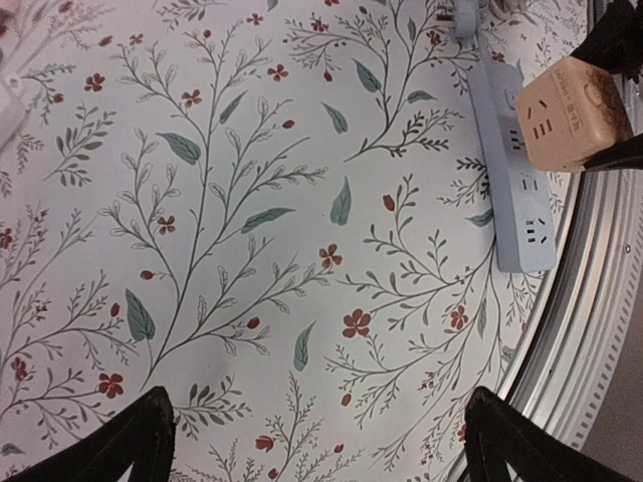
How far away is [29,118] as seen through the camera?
0.594ft

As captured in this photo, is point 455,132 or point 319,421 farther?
point 455,132

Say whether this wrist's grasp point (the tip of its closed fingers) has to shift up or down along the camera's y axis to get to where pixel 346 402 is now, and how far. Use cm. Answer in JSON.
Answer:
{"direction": "down", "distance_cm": 5.5}

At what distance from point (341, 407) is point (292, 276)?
91 mm

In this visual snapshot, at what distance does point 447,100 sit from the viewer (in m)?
0.25

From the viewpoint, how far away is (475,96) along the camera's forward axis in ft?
0.81

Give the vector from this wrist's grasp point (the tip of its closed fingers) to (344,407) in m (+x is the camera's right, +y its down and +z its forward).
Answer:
(0.016, 0.058, 0.110)

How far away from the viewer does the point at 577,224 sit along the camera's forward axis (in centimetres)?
27.0

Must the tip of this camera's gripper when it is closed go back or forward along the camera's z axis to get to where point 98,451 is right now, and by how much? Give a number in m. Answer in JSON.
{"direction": "back", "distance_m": 0.037}

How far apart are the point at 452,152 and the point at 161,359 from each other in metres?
0.25

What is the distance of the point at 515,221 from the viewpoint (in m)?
0.21

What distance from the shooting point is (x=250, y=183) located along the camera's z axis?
0.685ft

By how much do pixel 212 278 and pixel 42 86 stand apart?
203 millimetres

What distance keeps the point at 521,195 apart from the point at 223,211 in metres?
0.21

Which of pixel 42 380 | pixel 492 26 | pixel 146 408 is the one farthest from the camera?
pixel 492 26

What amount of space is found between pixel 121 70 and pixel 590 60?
0.31 metres

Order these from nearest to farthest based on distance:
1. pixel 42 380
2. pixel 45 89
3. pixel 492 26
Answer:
pixel 42 380, pixel 45 89, pixel 492 26

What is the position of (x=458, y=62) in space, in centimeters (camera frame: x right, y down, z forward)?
(12.2, -15.1, 25.7)

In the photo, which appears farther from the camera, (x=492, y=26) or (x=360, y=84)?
(x=492, y=26)

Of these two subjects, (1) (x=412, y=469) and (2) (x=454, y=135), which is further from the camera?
(2) (x=454, y=135)

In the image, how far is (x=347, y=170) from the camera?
0.729 feet

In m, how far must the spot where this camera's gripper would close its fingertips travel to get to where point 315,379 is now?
0.12

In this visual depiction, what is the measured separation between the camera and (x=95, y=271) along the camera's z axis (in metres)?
0.18

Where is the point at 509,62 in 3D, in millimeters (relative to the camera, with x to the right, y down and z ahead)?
(189, -171, 273)

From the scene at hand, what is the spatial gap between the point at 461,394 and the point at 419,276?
97mm

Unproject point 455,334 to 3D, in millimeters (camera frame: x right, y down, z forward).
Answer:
(97, 70, 224)

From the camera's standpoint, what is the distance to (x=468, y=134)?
24.7cm
